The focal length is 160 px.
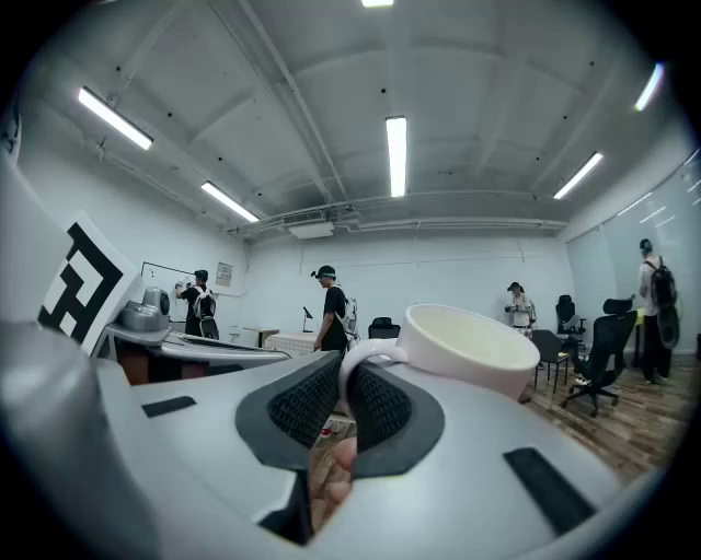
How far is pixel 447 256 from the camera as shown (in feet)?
9.892

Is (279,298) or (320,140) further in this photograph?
(279,298)

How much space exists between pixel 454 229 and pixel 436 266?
0.947 meters

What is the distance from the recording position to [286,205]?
10.974ft

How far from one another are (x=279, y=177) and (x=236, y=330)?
3.818 metres

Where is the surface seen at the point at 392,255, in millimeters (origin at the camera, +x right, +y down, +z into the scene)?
(902, -400, 3306)

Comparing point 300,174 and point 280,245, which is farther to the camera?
point 280,245

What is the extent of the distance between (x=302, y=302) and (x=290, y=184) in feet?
7.984

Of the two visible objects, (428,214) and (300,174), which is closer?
(300,174)

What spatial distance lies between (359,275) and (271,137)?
2836 mm

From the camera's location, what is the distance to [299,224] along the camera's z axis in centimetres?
317.3

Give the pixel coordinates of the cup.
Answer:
(470, 348)

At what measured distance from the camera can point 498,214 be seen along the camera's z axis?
2.709 m

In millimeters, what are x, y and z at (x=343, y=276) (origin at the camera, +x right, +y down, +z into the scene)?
(-111, 27, 3473)

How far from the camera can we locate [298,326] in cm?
345.1

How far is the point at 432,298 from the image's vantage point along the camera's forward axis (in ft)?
9.580

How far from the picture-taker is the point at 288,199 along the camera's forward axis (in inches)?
125.31

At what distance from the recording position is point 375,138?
6.577 feet
